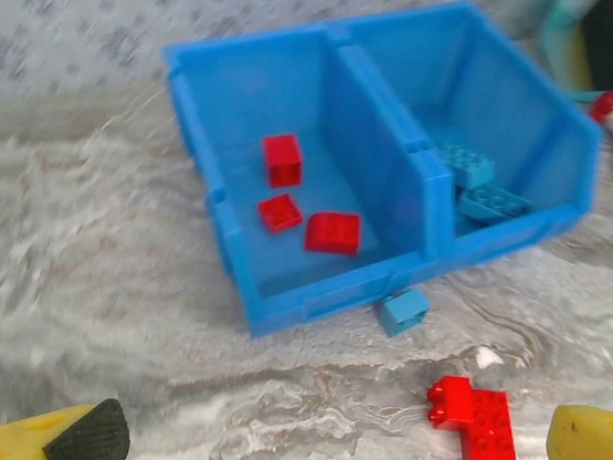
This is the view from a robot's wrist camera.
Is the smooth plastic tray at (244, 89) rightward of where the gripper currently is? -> No
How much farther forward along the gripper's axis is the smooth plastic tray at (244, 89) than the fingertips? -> 36.5 cm
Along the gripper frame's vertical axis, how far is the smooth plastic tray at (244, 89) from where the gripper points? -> 4.7 cm up
